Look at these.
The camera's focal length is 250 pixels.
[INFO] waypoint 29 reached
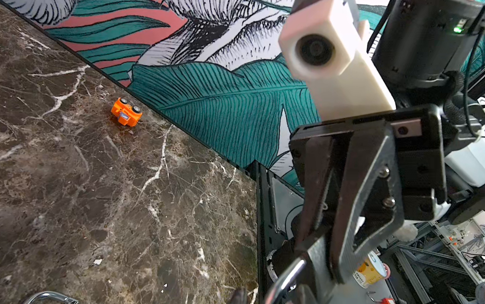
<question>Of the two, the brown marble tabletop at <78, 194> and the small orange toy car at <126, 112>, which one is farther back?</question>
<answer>The small orange toy car.</answer>
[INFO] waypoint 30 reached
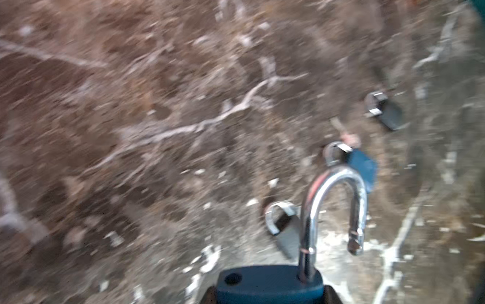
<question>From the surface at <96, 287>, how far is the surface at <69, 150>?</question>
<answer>100 mm.</answer>
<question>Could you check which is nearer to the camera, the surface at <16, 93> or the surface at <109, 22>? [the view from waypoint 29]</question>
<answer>The surface at <16, 93>.</answer>
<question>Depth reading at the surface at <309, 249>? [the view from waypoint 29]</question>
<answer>106 mm.</answer>
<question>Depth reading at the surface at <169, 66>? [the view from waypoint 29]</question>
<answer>579 mm.</answer>
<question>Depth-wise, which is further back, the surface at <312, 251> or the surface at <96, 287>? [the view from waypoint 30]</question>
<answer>The surface at <96, 287>.</answer>
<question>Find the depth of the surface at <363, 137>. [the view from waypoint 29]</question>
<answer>142 mm.</answer>
